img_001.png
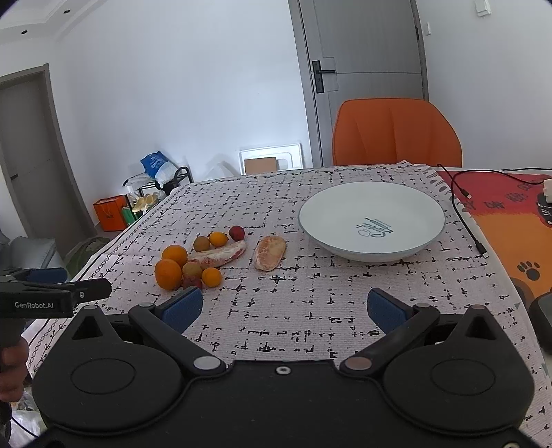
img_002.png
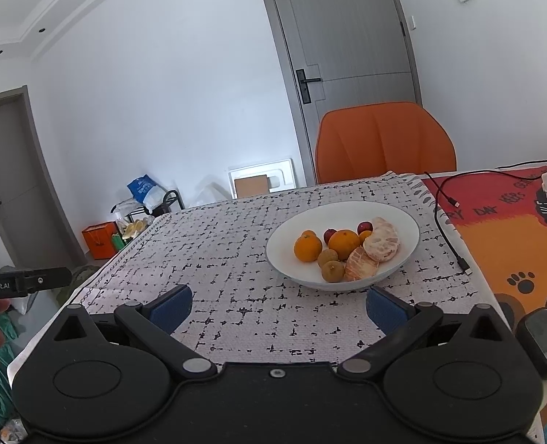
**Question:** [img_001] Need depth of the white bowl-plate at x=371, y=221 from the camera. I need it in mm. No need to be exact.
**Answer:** 372

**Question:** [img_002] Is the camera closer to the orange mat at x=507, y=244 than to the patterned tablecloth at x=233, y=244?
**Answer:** yes

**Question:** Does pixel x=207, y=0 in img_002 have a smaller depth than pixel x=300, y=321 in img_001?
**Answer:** no

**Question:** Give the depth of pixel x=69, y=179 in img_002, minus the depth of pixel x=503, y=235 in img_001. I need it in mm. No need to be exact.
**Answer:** 1897

